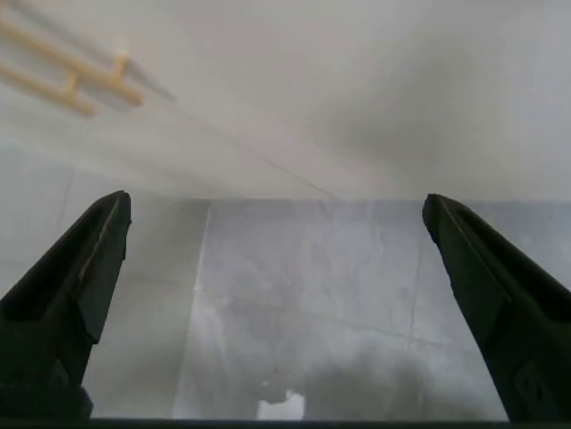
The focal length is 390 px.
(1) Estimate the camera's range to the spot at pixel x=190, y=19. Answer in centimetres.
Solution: 26.9 centimetres
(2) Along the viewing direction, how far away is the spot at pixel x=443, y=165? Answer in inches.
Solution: 18.0 inches
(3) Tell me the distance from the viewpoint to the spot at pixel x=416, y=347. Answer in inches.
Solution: 28.4 inches
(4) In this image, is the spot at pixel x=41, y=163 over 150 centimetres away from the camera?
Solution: No
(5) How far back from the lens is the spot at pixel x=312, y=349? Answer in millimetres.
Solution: 837 millimetres
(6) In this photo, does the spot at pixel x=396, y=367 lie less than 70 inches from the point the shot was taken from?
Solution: Yes
